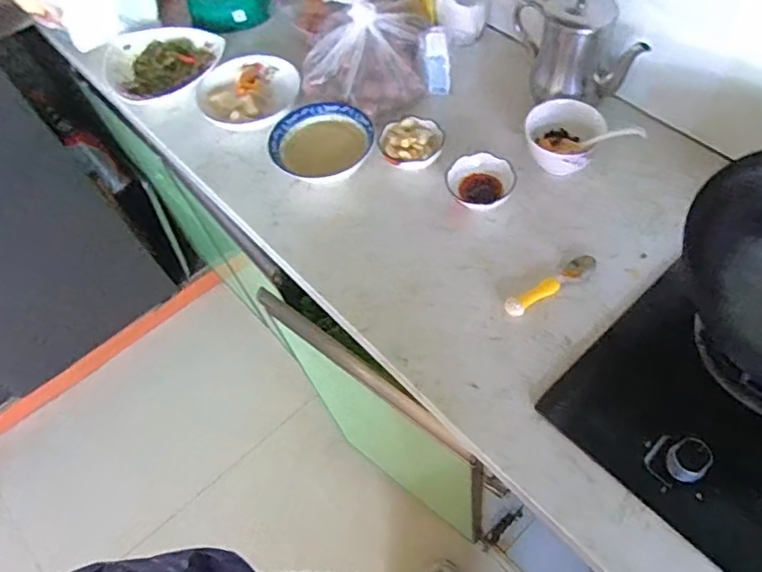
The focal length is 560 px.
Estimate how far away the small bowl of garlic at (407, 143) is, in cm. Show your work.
Edges: (378, 141), (444, 141)
Real size ≈ 9.9 cm
Apparent size = 444 - 378 = 66 px
Depth = focal length × real size / apparent size = 560 × 9.9 / 66 = 84.0 cm
